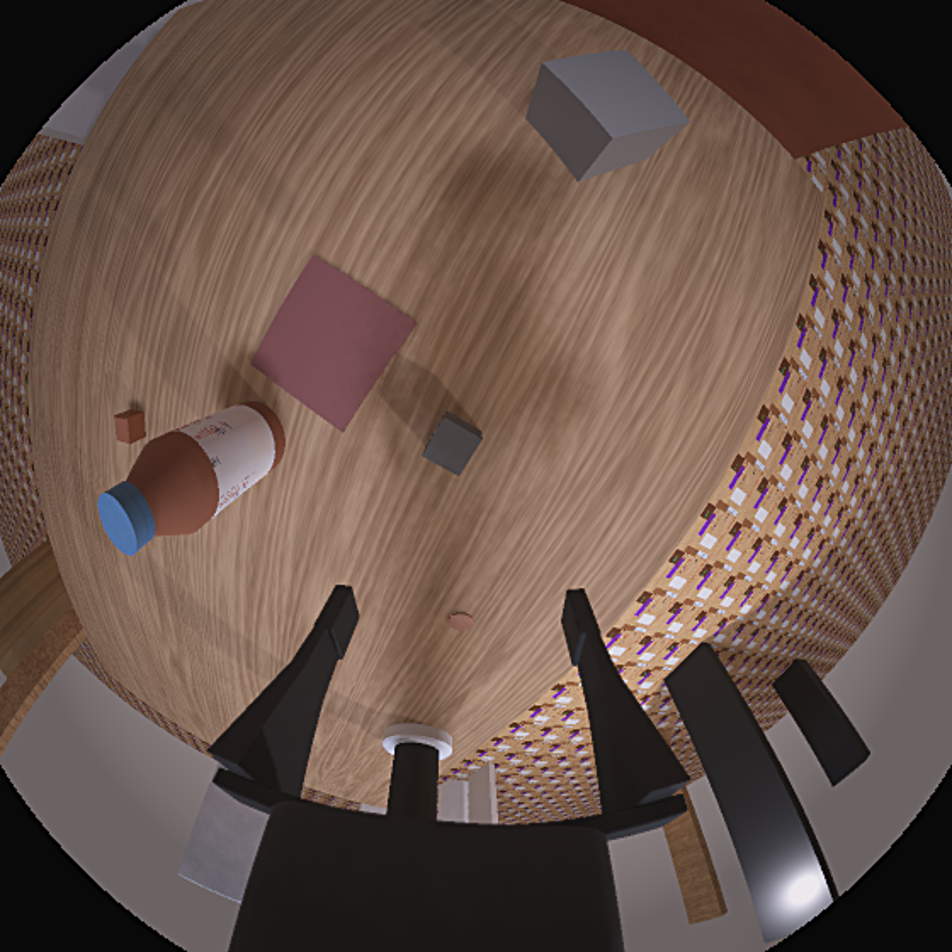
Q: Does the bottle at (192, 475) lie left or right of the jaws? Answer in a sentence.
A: In this image, the bottle at (192, 475) sits on the gripper's left.
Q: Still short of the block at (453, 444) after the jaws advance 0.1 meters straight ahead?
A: No.
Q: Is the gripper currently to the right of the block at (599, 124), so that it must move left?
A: No.
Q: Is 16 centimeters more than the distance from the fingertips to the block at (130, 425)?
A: No.
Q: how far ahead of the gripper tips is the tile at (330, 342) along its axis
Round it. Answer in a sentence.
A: The approach depth from the fingertips to the tile at (330, 342) is about 9 centimeters.
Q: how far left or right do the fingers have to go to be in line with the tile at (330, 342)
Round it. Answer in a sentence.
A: To be in line with the tile at (330, 342), the fingertips should slide 8 centimeters left.
